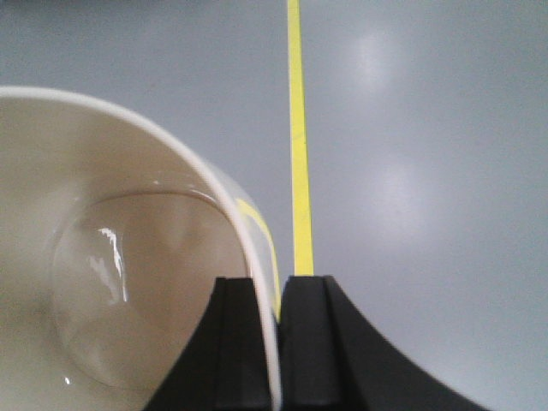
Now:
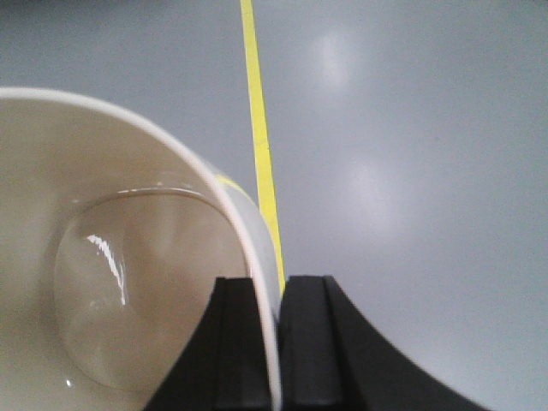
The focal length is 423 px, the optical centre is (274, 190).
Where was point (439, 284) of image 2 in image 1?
[470, 292]
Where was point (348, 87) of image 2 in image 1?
[390, 88]
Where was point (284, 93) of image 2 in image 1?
[324, 90]
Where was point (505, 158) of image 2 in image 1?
out of view
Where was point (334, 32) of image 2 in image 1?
[379, 31]
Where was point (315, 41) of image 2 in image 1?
[359, 39]
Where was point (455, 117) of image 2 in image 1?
[499, 125]
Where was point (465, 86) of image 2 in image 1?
[511, 94]
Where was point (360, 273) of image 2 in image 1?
[389, 274]
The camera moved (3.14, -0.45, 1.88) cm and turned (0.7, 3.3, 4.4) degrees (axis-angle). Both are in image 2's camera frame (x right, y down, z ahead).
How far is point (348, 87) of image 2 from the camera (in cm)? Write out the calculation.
Same point in image 1: (390, 88)
Lens distortion: small
Corrected for the turn = (390, 88) rotated by (-0.7, -3.3, -4.4) degrees = (356, 87)
Shift in x = 356 - 348 = 8 px, too small to triangulate
Depth by eye: about 164.0 cm
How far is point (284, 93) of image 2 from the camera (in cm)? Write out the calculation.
Same point in image 1: (324, 90)
Lens distortion: small
Corrected for the turn = (324, 90) rotated by (-0.7, -3.3, -4.4) degrees = (292, 93)
Shift in x = 292 - 284 = 8 px, too small to triangulate
Depth by eye: about 166.7 cm
